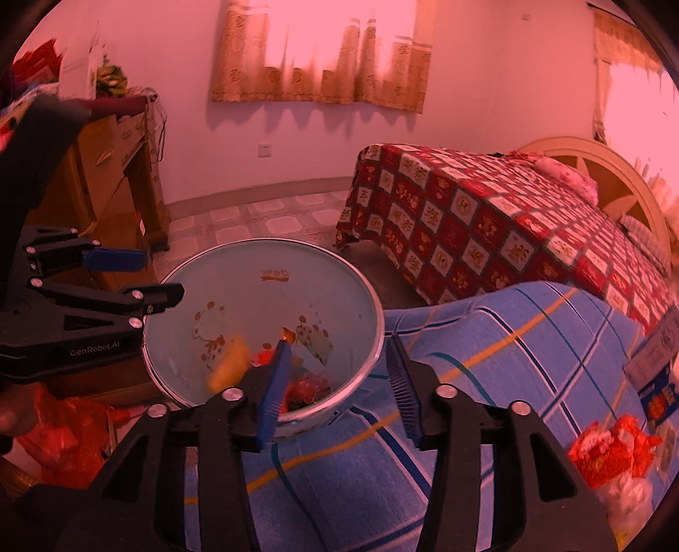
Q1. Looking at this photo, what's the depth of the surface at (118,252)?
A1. Depth: 14.3 centimetres.

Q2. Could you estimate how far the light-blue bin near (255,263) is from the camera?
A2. Somewhere near 31.2 centimetres.

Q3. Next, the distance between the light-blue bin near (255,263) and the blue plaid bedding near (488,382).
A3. Approximately 27.9 centimetres.

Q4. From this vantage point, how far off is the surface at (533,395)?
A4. 15.7 centimetres or so.

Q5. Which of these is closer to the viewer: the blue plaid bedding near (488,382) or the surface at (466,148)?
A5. It looks like the blue plaid bedding near (488,382) is nearer.

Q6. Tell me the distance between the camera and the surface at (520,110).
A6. Around 166.8 centimetres.

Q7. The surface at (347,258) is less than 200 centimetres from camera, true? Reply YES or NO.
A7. YES

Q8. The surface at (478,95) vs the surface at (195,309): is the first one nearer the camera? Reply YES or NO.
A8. NO

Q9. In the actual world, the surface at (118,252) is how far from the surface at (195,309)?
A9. The distance is about 15.1 centimetres.

